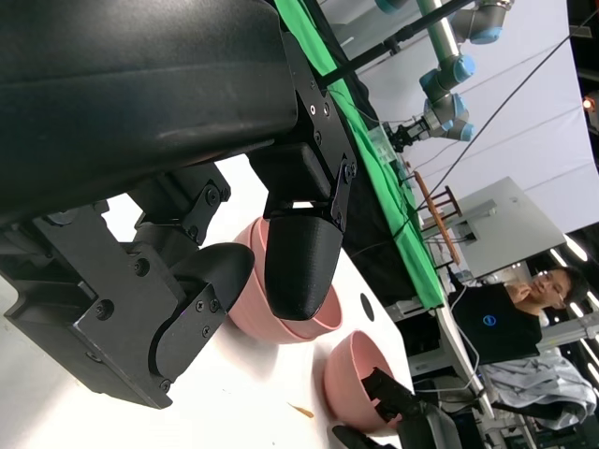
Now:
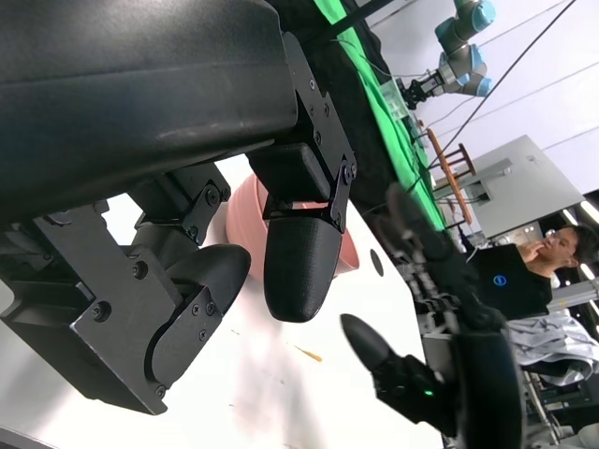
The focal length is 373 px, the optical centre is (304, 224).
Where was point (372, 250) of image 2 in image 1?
[362, 294]
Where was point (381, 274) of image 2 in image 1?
[371, 319]
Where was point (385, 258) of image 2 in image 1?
[375, 301]
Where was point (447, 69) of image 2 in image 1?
[432, 116]
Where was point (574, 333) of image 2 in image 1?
[566, 373]
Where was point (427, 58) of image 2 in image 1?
[412, 104]
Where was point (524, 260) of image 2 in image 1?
[512, 299]
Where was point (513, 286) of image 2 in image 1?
[502, 326]
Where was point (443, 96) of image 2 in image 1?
[428, 140]
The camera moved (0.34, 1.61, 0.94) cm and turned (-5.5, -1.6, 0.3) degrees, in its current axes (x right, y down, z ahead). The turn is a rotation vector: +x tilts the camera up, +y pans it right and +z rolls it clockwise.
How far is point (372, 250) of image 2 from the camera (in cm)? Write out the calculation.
In image 1: (362, 294)
Lens distortion: small
Without the rotation = (362, 294) rotated by (5.5, 1.6, -0.3) degrees = (372, 257)
Disparity in y = 257 - 250 = 7 px, too small to triangulate
Depth by eye ≈ 74.7 cm
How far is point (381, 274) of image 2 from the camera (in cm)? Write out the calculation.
In image 1: (371, 319)
Lens distortion: small
Without the rotation = (371, 319) rotated by (5.5, 1.6, -0.3) degrees = (381, 282)
Disparity in y = 282 - 274 = 8 px, too small to triangulate
Depth by eye ≈ 73.1 cm
